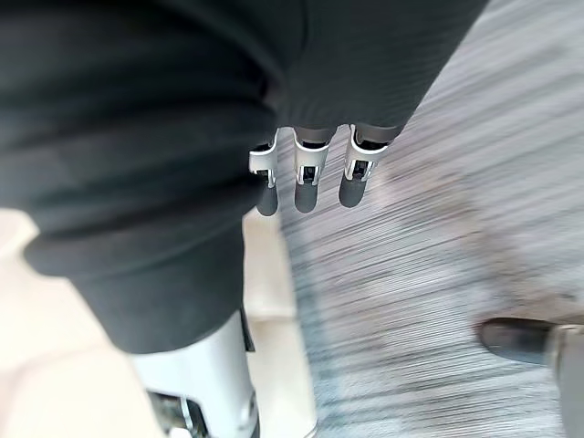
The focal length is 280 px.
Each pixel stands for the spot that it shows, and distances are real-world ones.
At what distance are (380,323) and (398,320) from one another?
0.03 metres

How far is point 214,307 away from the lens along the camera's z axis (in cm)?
6.5

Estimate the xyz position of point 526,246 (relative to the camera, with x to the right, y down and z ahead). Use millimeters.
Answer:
(414, 28, 470)

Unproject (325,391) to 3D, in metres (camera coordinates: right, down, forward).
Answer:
(0.088, 0.342, 0.586)

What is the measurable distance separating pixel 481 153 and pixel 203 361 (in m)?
0.62

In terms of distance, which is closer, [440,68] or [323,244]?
[440,68]

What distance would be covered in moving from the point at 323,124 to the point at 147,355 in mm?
74

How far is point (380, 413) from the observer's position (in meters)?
0.54

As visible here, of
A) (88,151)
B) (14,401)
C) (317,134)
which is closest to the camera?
(88,151)

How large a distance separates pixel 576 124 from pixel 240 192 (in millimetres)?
674

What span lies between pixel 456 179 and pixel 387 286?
24.7 cm

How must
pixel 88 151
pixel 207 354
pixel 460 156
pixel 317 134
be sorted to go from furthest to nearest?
pixel 460 156
pixel 317 134
pixel 207 354
pixel 88 151

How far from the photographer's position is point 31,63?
0.119 feet

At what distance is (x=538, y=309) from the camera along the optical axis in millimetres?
454

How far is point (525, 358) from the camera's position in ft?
1.44

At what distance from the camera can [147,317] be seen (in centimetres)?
5.9

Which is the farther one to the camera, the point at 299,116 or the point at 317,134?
the point at 317,134

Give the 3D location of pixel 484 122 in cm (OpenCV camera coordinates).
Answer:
(38.4, -20.6, 52.6)

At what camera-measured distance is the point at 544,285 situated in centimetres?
45.3

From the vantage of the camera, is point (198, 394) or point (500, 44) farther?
point (500, 44)

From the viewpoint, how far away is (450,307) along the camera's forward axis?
1.669 ft

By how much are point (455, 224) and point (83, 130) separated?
595 mm

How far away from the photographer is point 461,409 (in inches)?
19.20
